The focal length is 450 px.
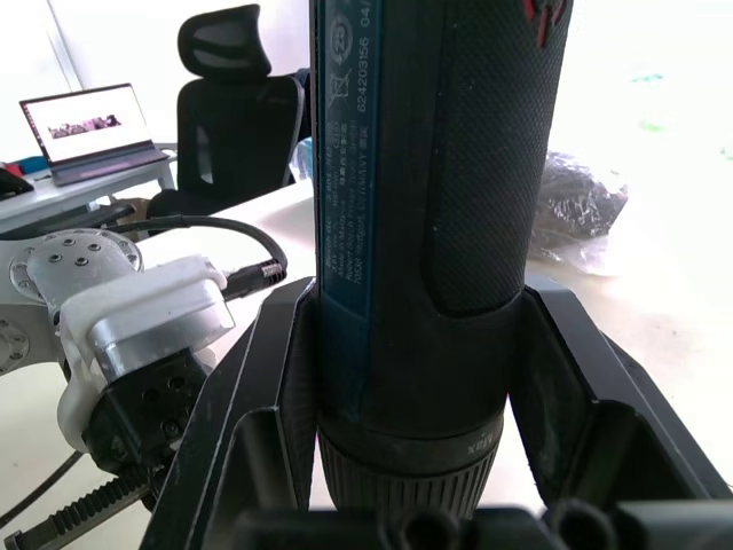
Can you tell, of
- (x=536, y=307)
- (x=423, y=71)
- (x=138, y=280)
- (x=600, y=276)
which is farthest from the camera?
(x=600, y=276)

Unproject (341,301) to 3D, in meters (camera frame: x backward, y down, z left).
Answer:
(-0.072, 0.004, 0.004)

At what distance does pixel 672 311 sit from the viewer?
347 millimetres

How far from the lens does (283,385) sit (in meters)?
0.062

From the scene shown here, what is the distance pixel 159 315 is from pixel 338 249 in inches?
3.63

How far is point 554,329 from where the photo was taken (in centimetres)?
7.0

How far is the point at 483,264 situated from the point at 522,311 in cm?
1.8

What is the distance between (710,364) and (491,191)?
1.063 ft

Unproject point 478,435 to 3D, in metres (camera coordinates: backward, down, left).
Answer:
(-0.078, 0.028, -0.020)

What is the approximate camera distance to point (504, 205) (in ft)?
0.204

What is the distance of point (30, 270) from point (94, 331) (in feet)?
0.284

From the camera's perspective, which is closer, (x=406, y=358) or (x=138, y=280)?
(x=406, y=358)

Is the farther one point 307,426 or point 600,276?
point 600,276

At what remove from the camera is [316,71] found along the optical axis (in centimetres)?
6.4

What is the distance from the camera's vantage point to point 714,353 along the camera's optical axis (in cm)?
30.2

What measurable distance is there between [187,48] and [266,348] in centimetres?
127.0

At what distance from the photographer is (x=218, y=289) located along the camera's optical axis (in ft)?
0.490

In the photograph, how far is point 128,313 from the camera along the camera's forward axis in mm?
137

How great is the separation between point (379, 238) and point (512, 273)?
2.2 centimetres

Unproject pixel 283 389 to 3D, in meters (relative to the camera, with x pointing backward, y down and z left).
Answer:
(-0.061, 0.016, 0.011)

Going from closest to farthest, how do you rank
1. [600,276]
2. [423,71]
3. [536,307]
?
1. [423,71]
2. [536,307]
3. [600,276]

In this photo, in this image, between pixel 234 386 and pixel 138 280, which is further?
pixel 138 280

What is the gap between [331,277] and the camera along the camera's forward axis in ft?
0.236
